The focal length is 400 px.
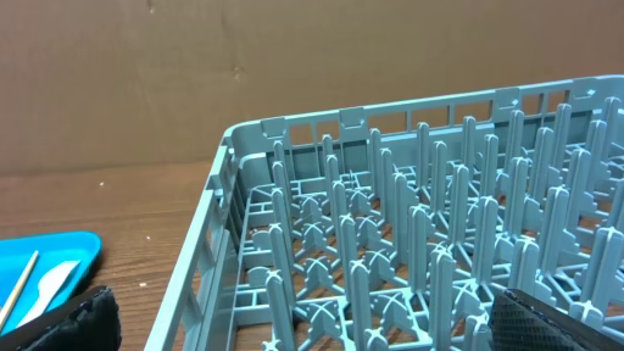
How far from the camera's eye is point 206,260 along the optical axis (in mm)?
283

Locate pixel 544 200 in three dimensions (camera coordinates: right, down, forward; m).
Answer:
(0.244, 0.026, 0.418)

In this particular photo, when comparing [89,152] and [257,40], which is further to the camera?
[89,152]

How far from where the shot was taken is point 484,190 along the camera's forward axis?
1.365 ft

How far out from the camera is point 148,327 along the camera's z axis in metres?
0.340

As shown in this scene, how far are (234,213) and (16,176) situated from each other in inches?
21.06

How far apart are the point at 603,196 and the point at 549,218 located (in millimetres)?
164

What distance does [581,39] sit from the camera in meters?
0.543

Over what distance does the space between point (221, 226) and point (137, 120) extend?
0.384 meters

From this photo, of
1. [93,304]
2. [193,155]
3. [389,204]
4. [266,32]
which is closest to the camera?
[93,304]

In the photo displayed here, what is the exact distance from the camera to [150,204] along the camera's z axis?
1.760 ft

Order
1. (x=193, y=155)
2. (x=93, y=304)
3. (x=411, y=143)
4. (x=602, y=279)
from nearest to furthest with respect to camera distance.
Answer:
1. (x=93, y=304)
2. (x=602, y=279)
3. (x=411, y=143)
4. (x=193, y=155)

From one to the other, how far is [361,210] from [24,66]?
56.0cm

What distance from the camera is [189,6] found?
542 mm

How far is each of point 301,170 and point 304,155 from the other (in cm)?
2.0

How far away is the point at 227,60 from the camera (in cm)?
57.7

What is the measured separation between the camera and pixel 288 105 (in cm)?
60.7

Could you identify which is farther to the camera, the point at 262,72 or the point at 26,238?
the point at 262,72

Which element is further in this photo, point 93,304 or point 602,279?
point 602,279

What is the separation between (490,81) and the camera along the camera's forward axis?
577 mm

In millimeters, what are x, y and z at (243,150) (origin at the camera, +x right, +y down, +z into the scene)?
(-84, -31, 480)

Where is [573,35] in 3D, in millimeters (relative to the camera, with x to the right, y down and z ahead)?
(361, -193, 542)

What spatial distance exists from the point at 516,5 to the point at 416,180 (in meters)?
0.285
